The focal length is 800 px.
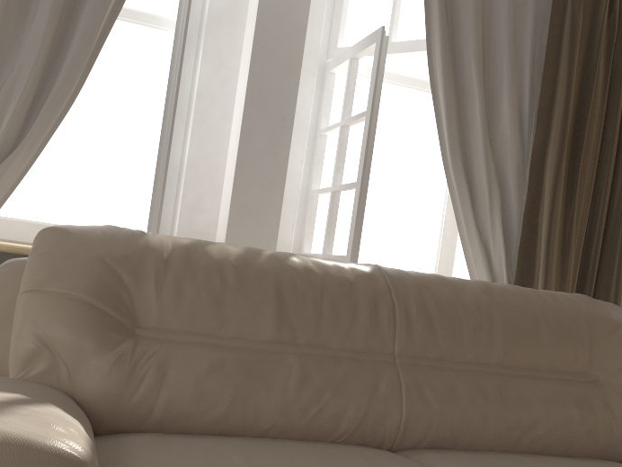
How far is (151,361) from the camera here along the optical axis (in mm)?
1767

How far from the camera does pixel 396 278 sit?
2162 millimetres

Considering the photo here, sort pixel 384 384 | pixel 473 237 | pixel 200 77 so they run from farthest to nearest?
pixel 200 77, pixel 473 237, pixel 384 384

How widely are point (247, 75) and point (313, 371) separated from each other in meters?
1.53

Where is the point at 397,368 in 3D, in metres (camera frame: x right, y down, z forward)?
(0.22, 0.34, 1.98)

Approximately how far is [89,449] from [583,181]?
2263mm

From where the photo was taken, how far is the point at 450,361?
6.74 feet

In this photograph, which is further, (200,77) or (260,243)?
(200,77)

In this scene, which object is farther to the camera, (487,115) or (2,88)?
(487,115)

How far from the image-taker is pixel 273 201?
309cm

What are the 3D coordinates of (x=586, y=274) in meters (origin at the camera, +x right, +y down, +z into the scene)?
(1.07, 0.16, 3.04)

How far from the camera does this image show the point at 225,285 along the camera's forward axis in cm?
194

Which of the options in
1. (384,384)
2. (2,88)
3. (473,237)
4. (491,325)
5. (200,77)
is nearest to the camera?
(384,384)

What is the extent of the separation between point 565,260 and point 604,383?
81cm

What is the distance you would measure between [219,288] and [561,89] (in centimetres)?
167

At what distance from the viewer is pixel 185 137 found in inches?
137

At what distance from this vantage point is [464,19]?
9.63ft

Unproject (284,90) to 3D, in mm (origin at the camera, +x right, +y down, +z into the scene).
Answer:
(-100, -547, 3107)

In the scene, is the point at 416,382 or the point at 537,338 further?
the point at 537,338

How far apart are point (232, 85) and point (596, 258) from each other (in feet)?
5.41

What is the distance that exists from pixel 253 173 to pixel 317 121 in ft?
2.24

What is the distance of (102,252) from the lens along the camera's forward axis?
1.89 metres

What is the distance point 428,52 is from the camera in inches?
114
